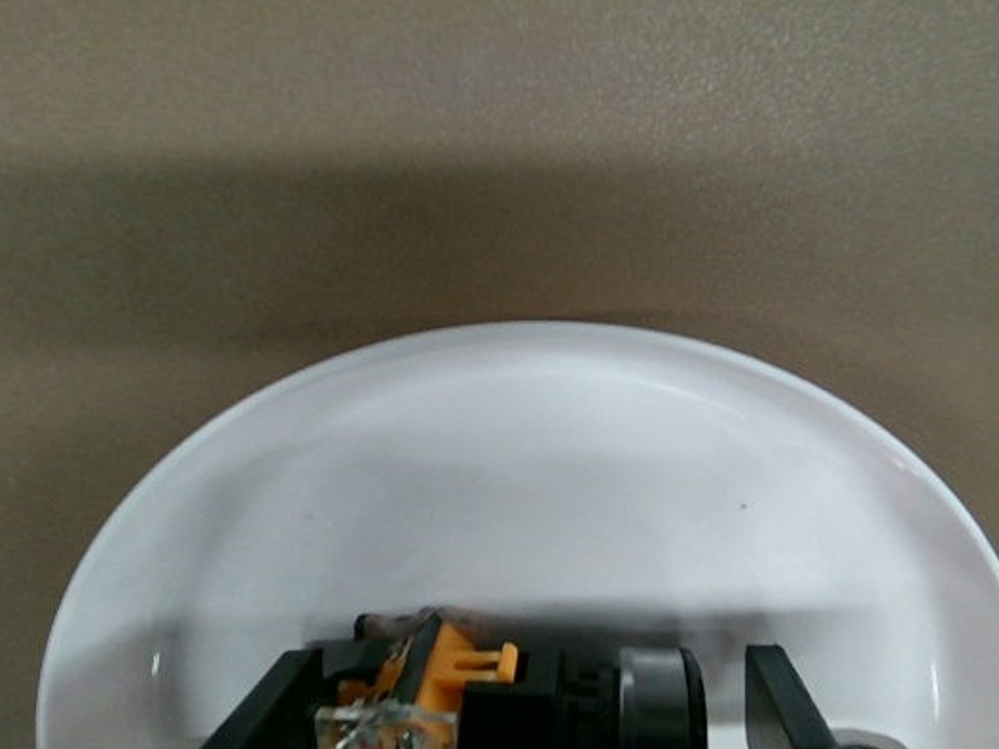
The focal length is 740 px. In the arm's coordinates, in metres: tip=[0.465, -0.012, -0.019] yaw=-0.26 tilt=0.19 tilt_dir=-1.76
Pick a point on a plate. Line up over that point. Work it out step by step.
Plate: pixel (571, 478)
Going straight down, the gripper lands at: (533, 662)
Error right in the image ≈ 0.008 m
Error up in the image ≈ 0.050 m
Image right, in the arm's axes = (cos(yaw), sin(yaw)) = (cos(-0.26), sin(-0.26)) = (0.966, -0.257)
Image up, in the arm's axes = (-sin(yaw), cos(yaw)) = (0.257, 0.966)
Move = error right * image right + error up * image up = 0.008 * (0.966, -0.257) + 0.050 * (0.257, 0.966) = (0.021, 0.046) m
Goal = tip + move = (0.465, -0.012) + (0.021, 0.046) = (0.486, 0.034) m
Distance to move = sqrt(0.021^2 + 0.046^2) = 0.051 m
Already lined up (within 0.02 m)? 0.051 >= 0.02, so no
